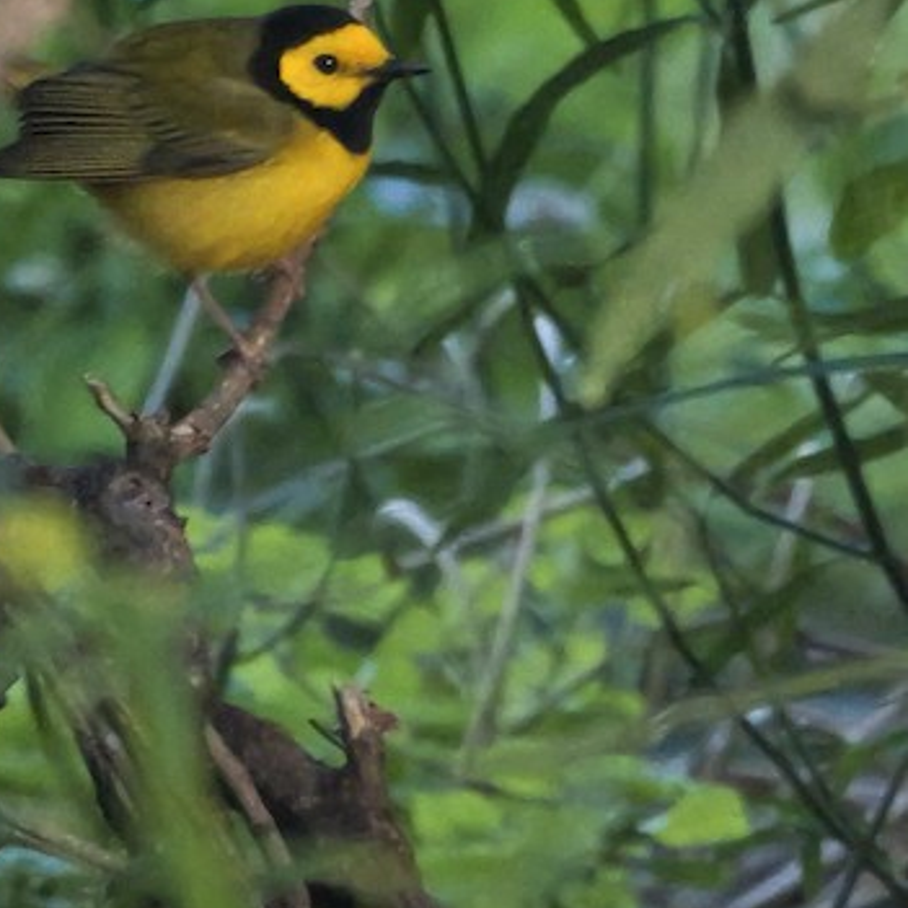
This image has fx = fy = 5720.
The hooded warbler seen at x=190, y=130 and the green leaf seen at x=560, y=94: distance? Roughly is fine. Estimated: 40 cm.
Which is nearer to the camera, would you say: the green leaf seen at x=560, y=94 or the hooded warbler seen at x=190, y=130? That would be the green leaf.
